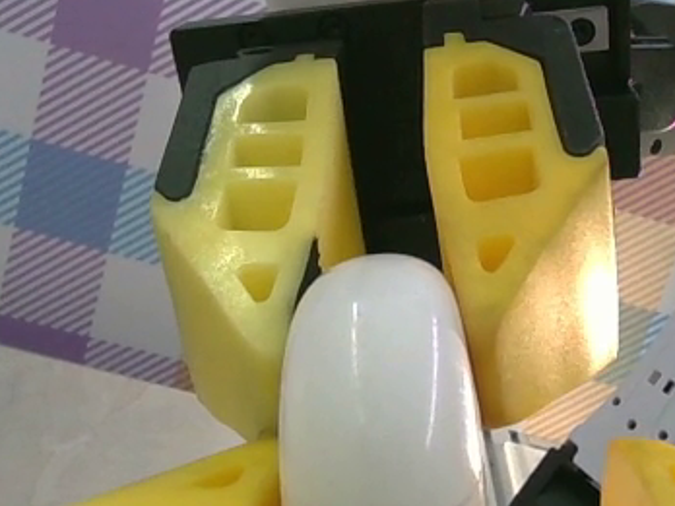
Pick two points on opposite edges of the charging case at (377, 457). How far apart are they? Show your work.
Actual size ≈ 1.9 cm
Opposite edges: (281, 463), (484, 452)
Apparent size = √((484 − 281)² + (463 − 452)²) = 203 px
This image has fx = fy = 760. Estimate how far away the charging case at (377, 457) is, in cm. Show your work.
Distance = focal length × actual size ÷ apparent size = 760 × 1.9 ÷ 203 = 7.1 cm
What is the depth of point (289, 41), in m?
0.150
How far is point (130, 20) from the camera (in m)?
0.670
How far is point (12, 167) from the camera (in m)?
0.693
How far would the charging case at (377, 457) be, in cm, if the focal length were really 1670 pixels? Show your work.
Distance = focal length × actual size ÷ apparent size = 1670 × 1.9 ÷ 203 = 15.6 cm
